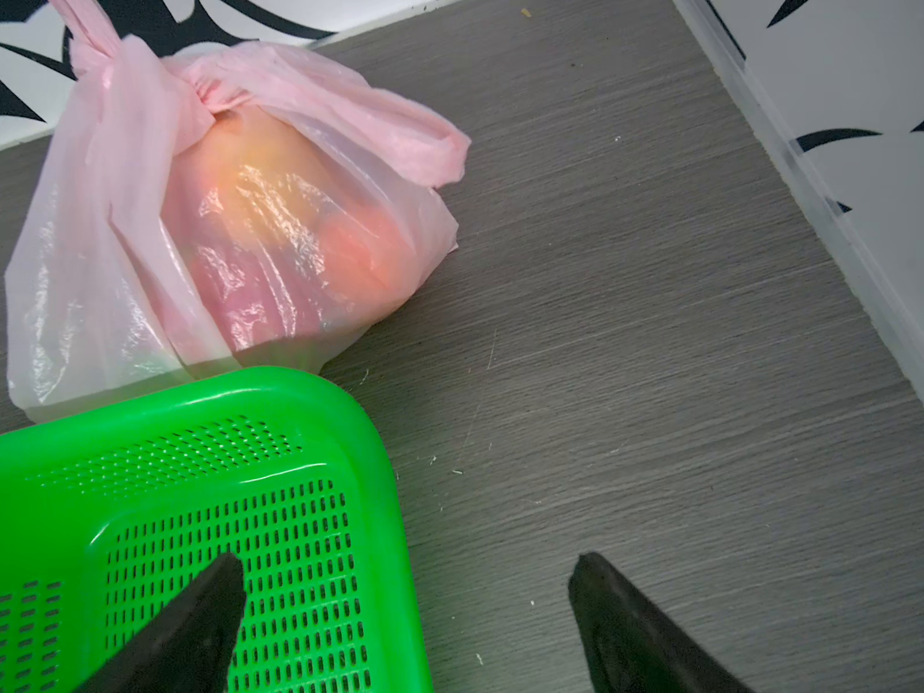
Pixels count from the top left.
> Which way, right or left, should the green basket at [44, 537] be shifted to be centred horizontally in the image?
Right
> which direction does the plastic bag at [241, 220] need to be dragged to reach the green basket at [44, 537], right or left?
Left
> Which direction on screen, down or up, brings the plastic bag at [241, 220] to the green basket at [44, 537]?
Down
